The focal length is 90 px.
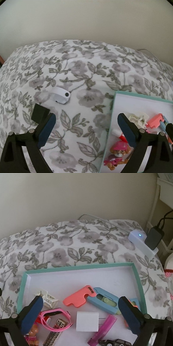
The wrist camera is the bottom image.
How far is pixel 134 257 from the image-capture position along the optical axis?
25.8cm

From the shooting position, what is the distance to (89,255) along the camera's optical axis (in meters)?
0.267

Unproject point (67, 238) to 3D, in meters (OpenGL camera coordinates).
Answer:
(-0.066, 0.074, -0.318)

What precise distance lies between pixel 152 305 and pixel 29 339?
306 millimetres

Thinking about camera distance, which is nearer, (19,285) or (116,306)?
(116,306)

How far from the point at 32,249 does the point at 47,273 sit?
0.144 m

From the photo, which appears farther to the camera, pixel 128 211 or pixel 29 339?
pixel 128 211

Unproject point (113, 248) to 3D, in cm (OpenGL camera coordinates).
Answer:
(8.4, 3.5, -28.1)

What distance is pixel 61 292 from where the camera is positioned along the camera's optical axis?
204 mm

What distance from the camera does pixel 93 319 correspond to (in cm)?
14.4

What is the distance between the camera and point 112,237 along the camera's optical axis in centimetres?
31.3

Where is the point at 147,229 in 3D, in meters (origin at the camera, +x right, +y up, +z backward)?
(0.350, 0.181, -0.419)

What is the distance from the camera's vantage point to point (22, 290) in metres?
0.185

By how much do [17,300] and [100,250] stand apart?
0.292 metres

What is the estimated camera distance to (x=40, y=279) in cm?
22.6

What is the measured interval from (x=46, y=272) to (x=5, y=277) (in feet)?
0.634

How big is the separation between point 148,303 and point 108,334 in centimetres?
12.5

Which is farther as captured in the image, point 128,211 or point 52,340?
point 128,211

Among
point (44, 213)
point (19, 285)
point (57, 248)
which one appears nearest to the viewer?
point (19, 285)

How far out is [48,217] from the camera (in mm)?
402

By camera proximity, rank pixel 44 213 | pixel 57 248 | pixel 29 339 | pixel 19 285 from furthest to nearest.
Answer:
pixel 44 213 → pixel 57 248 → pixel 19 285 → pixel 29 339

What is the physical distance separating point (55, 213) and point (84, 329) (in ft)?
1.521

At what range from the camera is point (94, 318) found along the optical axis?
0.144 metres
